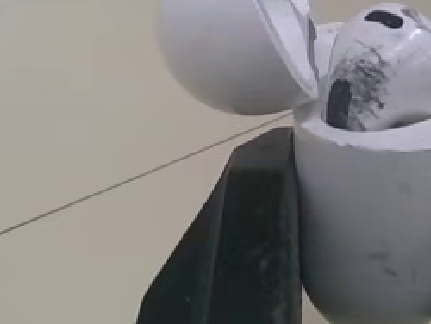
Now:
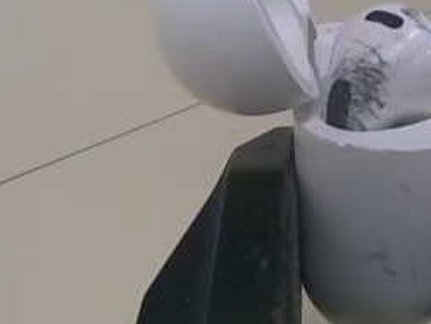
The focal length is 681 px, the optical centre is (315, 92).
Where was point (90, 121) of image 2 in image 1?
[91, 168]
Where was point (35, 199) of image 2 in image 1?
[38, 250]
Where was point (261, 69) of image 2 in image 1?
moved
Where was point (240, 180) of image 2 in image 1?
on the gripper
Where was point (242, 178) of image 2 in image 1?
on the gripper
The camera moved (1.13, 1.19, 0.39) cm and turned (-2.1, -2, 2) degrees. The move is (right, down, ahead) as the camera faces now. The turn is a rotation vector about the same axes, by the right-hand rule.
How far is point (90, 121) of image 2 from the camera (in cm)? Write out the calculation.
In image 1: (91, 168)
Lens distortion: small
Corrected for the turn = (91, 168) rotated by (2.1, 2, -2) degrees = (120, 149)
Disparity in x = 120 − 90 = 30 px
Pixels from centre = 120 − 315 = -195 px
Depth = (focal length × move right − pixels from centre × move ahead) ÷ disparity = (681 × 1.13 − (-195) × 0.39) ÷ 30 = (769.53 − (-76.05)) ÷ 30 = 845.58 ÷ 30 = 28.2 cm
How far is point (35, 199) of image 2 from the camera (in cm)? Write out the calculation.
In image 1: (38, 250)
Lens distortion: small
Corrected for the turn = (38, 250) rotated by (2.1, 2, -2) degrees = (72, 231)
Disparity in x = 72 − 35 = 37 px
Pixels from centre = 72 − 315 = -243 px
Depth = (focal length × move right − pixels from centre × move ahead) ÷ disparity = (681 × 1.13 − (-243) × 0.39) ÷ 37 = (769.53 − (-94.77)) ÷ 37 = 864.3 ÷ 37 = 23.4 cm
